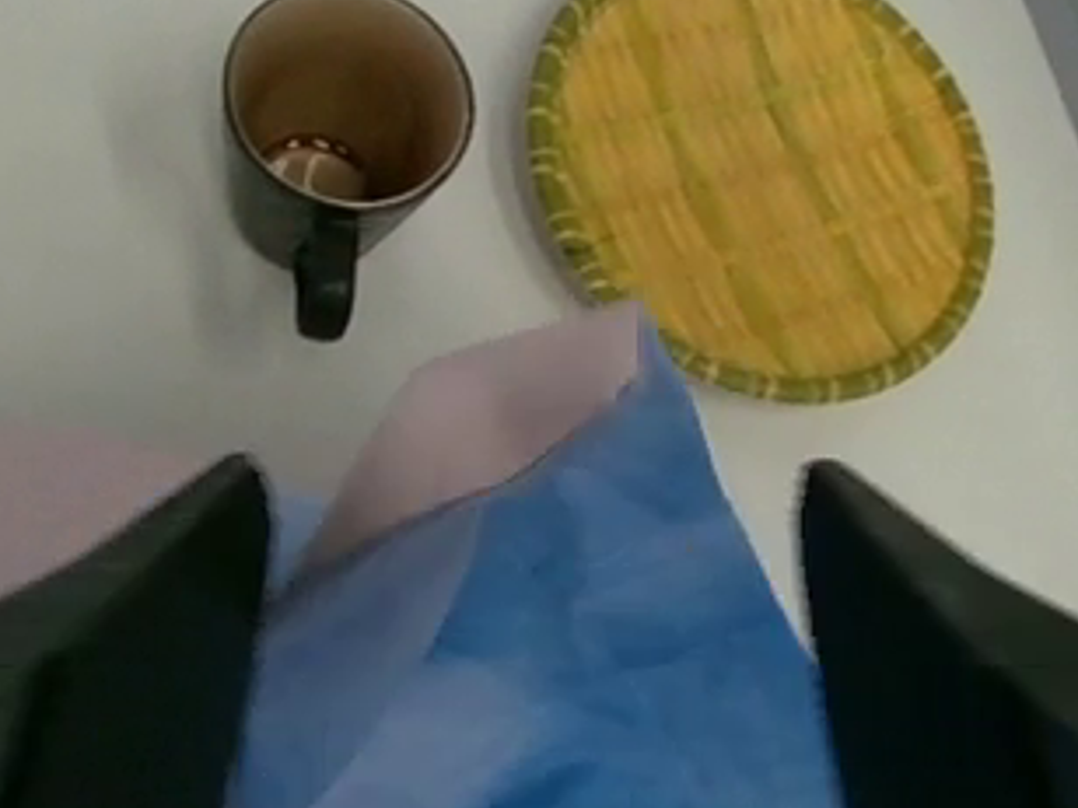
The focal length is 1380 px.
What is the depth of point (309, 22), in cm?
38.5
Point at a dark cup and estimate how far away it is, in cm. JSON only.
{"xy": [348, 85], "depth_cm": 41.0}
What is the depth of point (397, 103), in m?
0.405
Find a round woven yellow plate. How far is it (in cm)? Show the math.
Pixel: (761, 169)
Opposite edges: (560, 13), (960, 320)
Size in the image = sqrt((960 - 560)^2 + (320 - 13)^2) = 504 px
Actual size ≈ 17.5 cm
Distance = focal length * actual size / size in the image = 1380 * 17.5 / 504 = 47.9 cm
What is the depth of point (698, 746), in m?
0.421
